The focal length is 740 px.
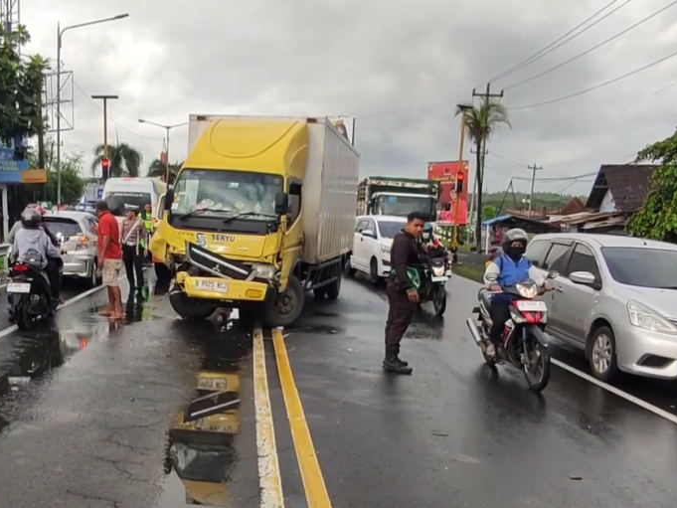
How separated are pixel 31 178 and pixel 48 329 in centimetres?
2008

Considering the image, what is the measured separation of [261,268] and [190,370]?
9.16 feet

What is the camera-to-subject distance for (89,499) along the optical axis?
406cm

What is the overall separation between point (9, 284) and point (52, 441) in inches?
193

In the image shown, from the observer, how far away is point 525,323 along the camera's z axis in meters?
7.93

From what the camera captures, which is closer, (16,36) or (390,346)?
(390,346)

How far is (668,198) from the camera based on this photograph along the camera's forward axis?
1885cm

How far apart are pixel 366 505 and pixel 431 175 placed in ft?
178

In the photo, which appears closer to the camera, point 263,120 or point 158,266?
point 263,120

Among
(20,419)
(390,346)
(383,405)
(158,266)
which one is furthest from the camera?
(158,266)

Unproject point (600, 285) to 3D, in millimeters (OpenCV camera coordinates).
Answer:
(2998, 367, 8967)

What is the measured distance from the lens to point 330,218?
1326cm

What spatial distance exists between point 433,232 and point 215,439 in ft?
41.4

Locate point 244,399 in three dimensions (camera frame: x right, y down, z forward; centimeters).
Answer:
(-84, 129, 653)

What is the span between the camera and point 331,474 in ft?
15.8

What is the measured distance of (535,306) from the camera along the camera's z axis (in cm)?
790

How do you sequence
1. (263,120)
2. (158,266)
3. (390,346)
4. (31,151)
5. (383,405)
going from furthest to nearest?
(31,151) > (158,266) > (263,120) > (390,346) > (383,405)

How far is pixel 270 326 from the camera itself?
10.8m

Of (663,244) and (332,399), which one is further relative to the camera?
(663,244)

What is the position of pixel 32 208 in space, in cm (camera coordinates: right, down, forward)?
(-421, -63, 980)

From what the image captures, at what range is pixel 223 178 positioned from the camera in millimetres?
10928

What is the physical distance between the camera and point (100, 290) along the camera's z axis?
14.0 meters

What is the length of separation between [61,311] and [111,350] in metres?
3.31
